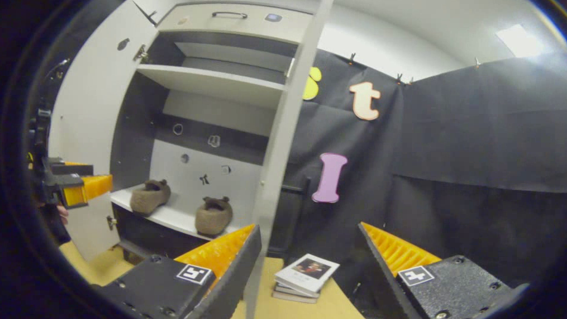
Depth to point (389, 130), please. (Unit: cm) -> Around 96.6 centimetres.
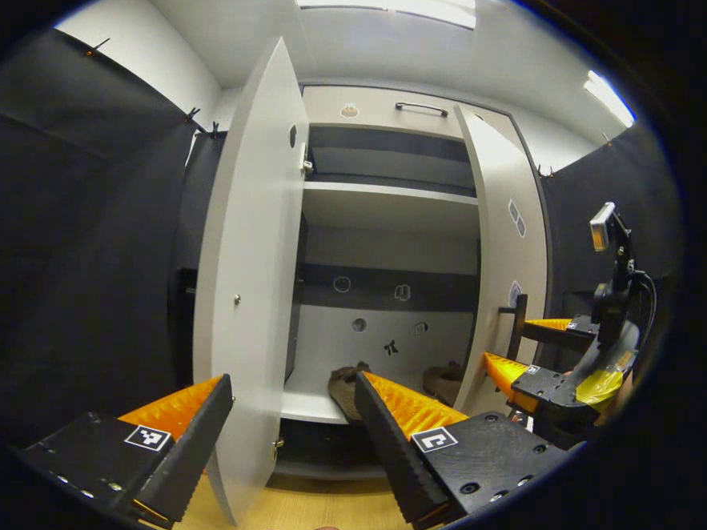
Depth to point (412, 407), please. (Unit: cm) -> Around 10.4 centimetres.
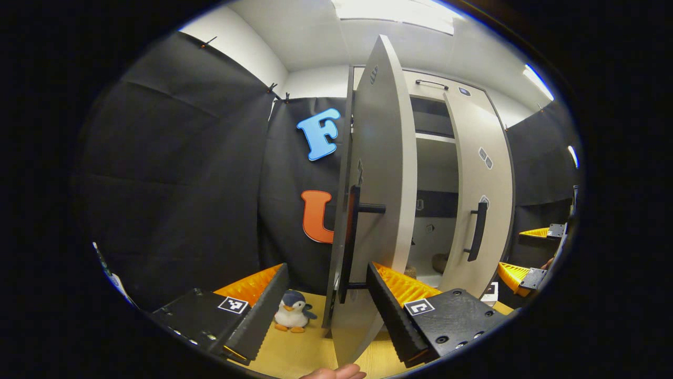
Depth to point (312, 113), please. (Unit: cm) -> Around 87.5 centimetres.
